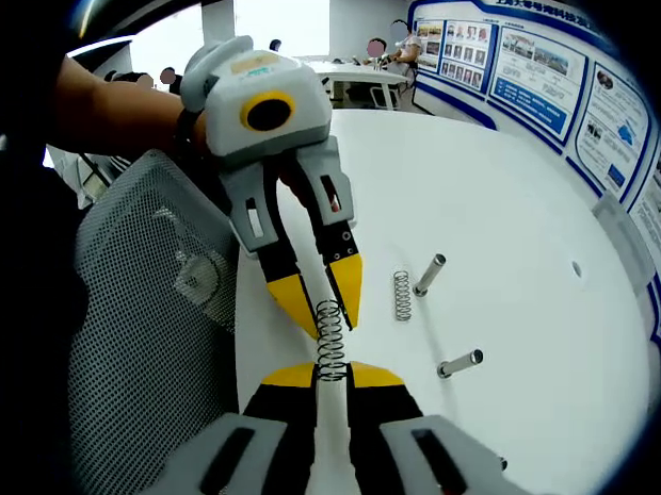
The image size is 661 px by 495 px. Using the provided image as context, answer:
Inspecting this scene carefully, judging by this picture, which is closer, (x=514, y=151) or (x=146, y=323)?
(x=146, y=323)

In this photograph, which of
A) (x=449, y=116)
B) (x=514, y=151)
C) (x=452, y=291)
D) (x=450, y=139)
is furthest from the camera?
(x=449, y=116)

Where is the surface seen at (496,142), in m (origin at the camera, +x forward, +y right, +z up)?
(0.593, 0.606, 0.398)

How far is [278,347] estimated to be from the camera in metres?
0.189

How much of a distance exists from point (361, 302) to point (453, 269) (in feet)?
0.409

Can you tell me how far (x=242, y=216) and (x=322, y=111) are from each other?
0.080m

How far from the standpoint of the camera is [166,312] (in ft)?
0.506

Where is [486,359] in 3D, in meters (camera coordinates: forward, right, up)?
(0.172, 0.164, -0.116)

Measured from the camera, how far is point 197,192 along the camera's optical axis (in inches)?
9.16

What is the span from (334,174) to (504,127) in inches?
113.96

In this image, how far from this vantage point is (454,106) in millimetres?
2483

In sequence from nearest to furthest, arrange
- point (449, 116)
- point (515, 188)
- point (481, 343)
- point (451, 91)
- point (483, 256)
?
1. point (481, 343)
2. point (483, 256)
3. point (515, 188)
4. point (451, 91)
5. point (449, 116)

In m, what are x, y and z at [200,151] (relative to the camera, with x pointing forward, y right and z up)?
(0.166, -0.117, 0.088)

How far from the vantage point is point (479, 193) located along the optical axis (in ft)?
1.164

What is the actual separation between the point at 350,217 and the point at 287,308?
6.9 cm

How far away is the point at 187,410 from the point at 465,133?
90.0 cm

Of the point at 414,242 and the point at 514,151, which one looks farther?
the point at 514,151

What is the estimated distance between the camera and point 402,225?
11.43 inches

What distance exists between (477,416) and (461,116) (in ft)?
11.646

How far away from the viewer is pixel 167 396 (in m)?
0.114

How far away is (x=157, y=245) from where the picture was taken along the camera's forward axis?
166 mm

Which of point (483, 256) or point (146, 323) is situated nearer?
point (146, 323)

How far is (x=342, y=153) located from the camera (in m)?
0.416
